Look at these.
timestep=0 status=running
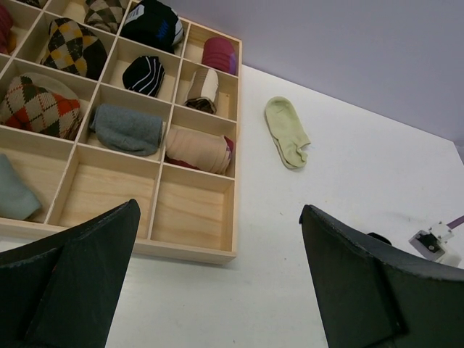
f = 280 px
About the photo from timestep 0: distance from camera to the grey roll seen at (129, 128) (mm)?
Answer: Looks like 406 mm.
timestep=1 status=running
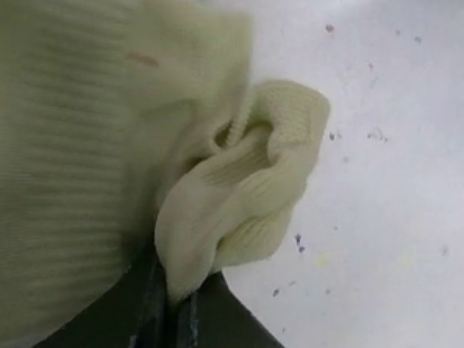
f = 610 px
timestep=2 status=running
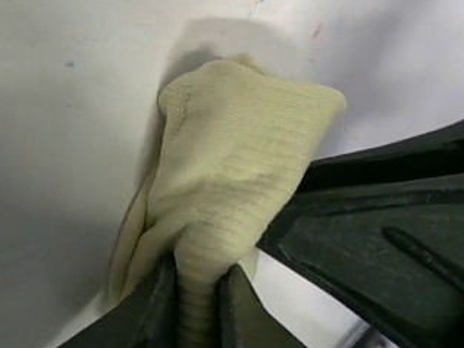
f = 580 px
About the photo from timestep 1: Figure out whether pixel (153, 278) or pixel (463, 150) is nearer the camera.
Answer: Should be pixel (153, 278).
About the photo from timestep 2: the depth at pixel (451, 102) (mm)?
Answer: About 470 mm.
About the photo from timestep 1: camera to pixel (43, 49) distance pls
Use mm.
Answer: The camera is 122 mm from pixel (43, 49).
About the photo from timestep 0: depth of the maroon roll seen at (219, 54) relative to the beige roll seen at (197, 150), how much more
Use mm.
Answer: 120 mm more distance.
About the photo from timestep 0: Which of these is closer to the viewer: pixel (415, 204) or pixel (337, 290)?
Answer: Pixel (337, 290) is closest.
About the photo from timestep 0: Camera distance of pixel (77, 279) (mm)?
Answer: Close to 92 mm.
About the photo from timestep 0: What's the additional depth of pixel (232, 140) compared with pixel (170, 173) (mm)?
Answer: That's about 63 mm.
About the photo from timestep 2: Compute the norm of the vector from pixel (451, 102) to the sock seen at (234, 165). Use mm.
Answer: Best guess: 379 mm.
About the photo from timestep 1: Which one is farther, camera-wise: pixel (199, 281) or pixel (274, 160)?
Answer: Pixel (274, 160).
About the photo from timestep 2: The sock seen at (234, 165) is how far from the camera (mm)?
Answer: The camera is 139 mm from the sock seen at (234, 165).
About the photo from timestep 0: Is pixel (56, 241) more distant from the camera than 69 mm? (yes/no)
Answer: yes
